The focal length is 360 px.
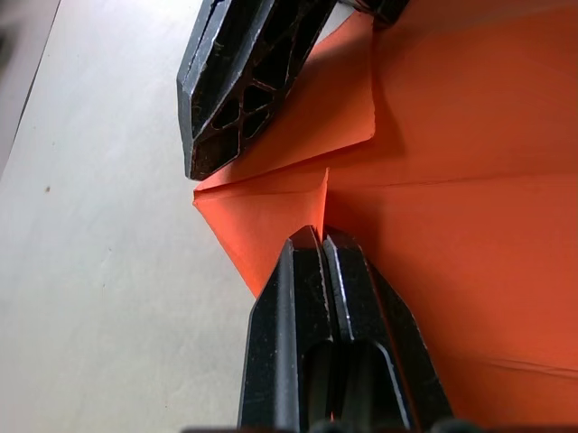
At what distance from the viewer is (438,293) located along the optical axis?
8.2cm

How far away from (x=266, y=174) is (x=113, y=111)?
0.116m

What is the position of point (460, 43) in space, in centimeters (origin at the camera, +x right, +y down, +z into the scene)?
(4.6, -4.6, 9.4)

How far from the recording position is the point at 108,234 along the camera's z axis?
155 millimetres

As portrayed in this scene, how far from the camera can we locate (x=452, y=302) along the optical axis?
80mm

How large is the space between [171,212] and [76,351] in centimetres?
7.1

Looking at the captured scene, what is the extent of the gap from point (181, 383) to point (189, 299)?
2.6 cm

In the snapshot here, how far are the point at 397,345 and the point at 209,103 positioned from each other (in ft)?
0.244

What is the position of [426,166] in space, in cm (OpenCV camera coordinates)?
(3.6, -1.3, 9.3)

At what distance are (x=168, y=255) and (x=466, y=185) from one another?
0.102 metres

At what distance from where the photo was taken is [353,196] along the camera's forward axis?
10.0 centimetres

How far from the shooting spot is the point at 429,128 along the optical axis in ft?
0.310

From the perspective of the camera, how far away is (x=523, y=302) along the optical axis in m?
0.074

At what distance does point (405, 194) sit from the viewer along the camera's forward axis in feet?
0.307

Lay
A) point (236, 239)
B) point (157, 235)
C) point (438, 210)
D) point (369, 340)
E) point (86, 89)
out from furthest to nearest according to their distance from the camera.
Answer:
1. point (86, 89)
2. point (157, 235)
3. point (236, 239)
4. point (438, 210)
5. point (369, 340)

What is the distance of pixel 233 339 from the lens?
0.351 ft

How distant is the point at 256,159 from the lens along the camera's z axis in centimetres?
11.7

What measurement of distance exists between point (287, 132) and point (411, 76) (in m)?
0.040

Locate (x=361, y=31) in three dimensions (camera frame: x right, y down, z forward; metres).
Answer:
(0.022, -0.056, 0.107)

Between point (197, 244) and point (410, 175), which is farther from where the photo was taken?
point (197, 244)

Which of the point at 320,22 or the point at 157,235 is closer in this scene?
the point at 320,22

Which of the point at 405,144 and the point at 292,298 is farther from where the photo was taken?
the point at 405,144

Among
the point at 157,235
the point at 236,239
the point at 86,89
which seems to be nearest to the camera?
the point at 236,239
